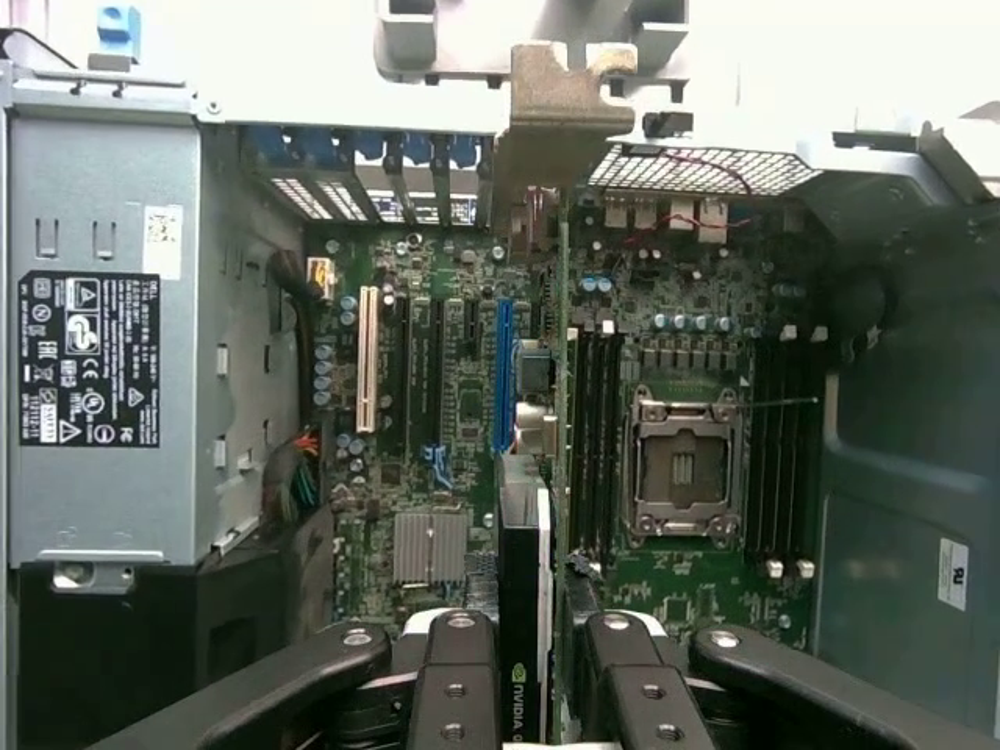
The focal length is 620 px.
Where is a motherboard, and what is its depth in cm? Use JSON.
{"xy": [696, 339], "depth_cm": 38.6}
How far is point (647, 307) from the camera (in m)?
0.384
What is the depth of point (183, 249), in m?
0.225
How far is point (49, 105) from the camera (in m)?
0.217
